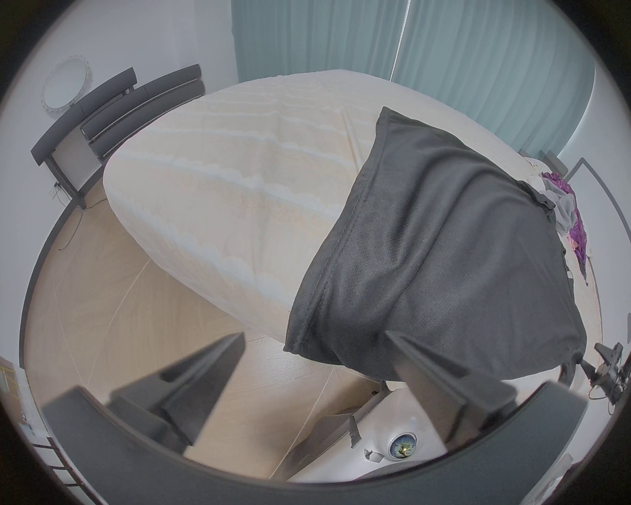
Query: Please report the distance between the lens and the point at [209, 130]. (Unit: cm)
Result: Its depth is about 19.9cm.
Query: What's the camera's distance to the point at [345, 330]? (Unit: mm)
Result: The point at [345, 330] sits about 107mm away.
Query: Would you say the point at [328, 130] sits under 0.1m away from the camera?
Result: No.
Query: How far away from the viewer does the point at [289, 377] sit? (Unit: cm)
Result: 42.1cm from the camera.
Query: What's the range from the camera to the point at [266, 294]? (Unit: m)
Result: I'd estimate 0.118m.
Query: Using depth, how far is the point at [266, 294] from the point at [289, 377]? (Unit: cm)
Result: 45.1cm or so.
